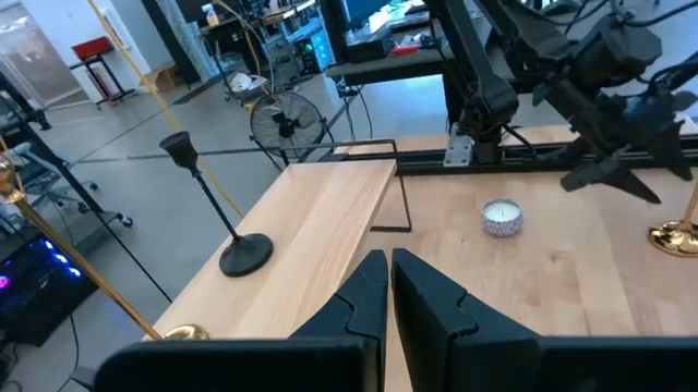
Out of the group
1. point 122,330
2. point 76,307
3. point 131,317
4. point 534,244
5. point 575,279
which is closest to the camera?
point 131,317

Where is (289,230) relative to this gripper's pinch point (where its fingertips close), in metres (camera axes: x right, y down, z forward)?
(-0.092, 0.021, 0.356)

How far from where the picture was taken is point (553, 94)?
47.7 centimetres

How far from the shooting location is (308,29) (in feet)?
16.07

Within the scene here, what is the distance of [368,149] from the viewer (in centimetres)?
82.0

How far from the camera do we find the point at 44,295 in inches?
76.75

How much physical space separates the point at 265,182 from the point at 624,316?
8.450 ft

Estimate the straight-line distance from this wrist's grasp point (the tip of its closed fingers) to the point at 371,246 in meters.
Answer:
0.51

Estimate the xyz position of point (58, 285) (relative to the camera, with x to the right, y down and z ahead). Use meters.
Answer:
(-1.693, 0.498, 2.014)

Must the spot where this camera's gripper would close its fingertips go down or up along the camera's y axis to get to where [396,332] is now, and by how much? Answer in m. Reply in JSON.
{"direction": "down", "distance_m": 0.159}

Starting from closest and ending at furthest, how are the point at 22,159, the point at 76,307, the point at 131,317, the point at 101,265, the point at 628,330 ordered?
the point at 131,317
the point at 628,330
the point at 76,307
the point at 101,265
the point at 22,159

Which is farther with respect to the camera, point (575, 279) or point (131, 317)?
point (575, 279)

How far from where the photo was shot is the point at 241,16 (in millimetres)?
4168

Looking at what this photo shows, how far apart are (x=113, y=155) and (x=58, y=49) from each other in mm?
2623

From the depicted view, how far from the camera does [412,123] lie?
9.132ft

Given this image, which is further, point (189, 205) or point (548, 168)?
point (189, 205)

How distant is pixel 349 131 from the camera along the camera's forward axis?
301.3 centimetres

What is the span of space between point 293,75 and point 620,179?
4.56 meters

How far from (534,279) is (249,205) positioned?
2.29m

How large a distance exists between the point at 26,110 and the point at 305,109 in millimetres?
1733

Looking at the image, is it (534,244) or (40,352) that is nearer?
(534,244)

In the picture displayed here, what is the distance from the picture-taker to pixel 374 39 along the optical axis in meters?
1.01

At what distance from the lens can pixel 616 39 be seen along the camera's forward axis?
0.40 meters

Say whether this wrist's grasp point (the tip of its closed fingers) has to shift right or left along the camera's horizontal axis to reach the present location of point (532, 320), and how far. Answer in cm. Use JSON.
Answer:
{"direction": "right", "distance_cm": 21.5}

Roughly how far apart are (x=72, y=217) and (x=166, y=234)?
1034 millimetres

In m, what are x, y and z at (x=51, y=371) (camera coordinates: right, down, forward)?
(-1.465, 0.842, 1.708)

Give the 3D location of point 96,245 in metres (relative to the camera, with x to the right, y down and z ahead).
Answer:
(-1.898, 0.342, 2.598)
